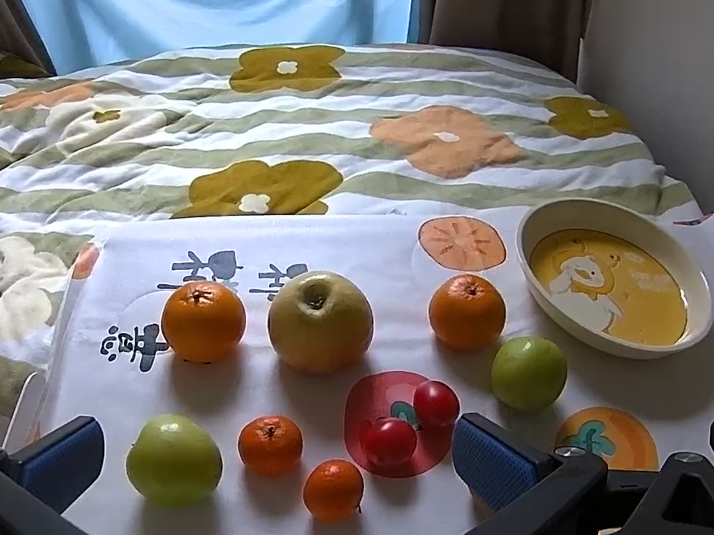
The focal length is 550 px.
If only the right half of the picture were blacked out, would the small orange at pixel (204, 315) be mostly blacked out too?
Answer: No
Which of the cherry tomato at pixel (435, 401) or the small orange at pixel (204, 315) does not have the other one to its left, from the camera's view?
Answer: The small orange
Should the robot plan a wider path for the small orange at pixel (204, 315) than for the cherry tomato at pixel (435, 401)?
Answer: Yes
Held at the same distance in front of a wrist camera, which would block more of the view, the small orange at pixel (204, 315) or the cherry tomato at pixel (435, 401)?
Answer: The small orange
